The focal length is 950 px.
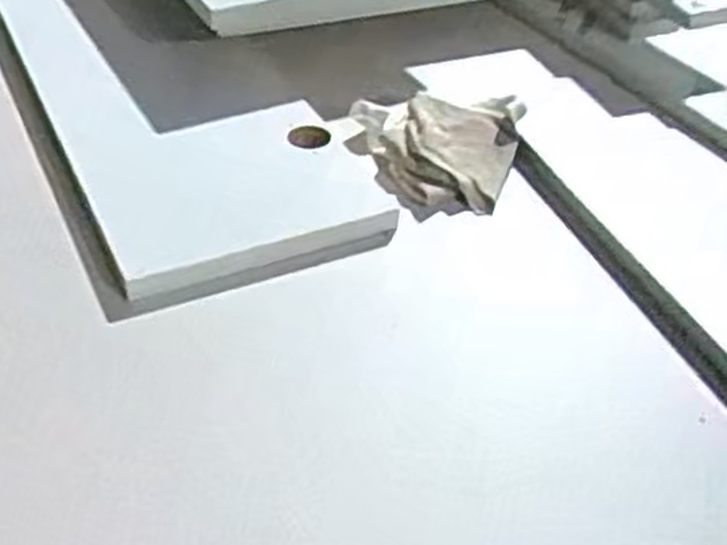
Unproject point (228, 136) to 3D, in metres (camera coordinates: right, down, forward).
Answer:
(-0.115, -0.116, 0.808)

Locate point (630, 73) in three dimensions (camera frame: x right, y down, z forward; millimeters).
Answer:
(293, -218, 1048)

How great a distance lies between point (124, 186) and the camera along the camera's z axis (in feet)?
2.897

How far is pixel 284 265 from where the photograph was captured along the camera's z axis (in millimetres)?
690

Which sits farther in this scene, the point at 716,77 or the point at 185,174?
the point at 716,77

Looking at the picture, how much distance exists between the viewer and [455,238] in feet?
2.567

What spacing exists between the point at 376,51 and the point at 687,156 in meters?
0.326

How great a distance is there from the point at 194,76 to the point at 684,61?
1.736ft

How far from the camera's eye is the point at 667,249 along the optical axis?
0.964 meters

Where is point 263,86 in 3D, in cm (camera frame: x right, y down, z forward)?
(-10.7, -19.8, 101.1)

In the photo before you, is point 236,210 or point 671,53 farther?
point 671,53

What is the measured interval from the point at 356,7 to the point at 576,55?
275 mm

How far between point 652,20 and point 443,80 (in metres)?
0.217

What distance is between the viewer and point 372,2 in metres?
0.919

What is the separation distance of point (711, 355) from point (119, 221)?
0.535m

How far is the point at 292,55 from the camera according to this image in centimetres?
99.1

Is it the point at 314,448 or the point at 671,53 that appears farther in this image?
the point at 671,53

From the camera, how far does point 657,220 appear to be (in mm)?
957

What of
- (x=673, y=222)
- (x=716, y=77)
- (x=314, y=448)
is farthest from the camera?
(x=716, y=77)

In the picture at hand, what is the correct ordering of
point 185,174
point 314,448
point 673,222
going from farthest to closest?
point 673,222 → point 185,174 → point 314,448

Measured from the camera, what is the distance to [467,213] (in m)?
0.762

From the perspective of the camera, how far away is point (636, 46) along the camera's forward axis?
0.995m

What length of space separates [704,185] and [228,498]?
0.545m
